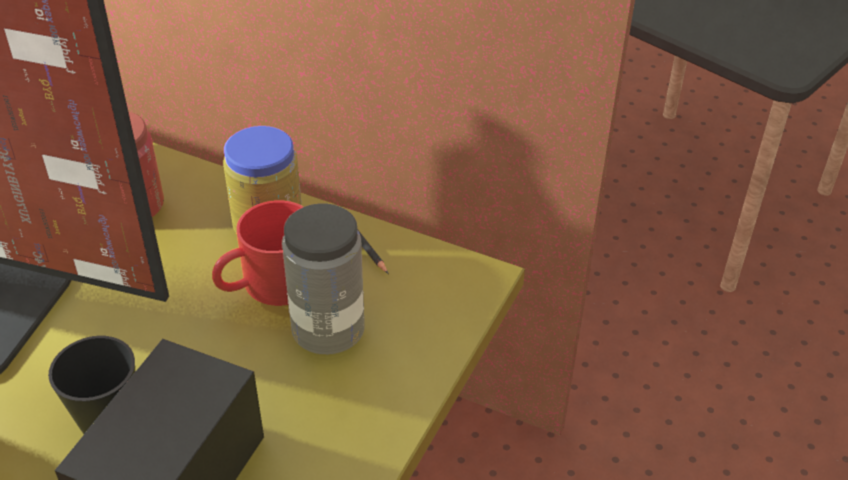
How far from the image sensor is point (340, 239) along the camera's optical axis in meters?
0.987

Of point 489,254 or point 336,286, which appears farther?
point 489,254

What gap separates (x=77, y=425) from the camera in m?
0.994

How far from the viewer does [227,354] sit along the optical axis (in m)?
1.075

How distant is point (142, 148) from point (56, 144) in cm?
26.5

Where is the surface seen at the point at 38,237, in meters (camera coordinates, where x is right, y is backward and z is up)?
(-0.359, -0.991, 0.002)

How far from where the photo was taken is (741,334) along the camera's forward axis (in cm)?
191.2

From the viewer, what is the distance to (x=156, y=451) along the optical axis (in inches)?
34.30

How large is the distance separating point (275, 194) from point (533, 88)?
37.8 centimetres

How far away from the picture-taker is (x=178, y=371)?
0.933 meters

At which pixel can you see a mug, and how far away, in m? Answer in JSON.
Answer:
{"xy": [258, 263], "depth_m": 1.086}

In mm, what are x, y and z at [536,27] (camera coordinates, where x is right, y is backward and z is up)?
(134, -1270, 254)

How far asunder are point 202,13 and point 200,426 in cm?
78.9

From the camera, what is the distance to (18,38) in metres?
0.829

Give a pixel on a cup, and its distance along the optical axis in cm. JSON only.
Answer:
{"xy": [90, 376], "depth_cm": 101.1}

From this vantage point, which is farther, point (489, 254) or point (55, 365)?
point (489, 254)

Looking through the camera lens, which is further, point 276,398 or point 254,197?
point 254,197

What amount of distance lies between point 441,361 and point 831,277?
1.215 m

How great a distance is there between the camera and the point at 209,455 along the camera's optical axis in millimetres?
897
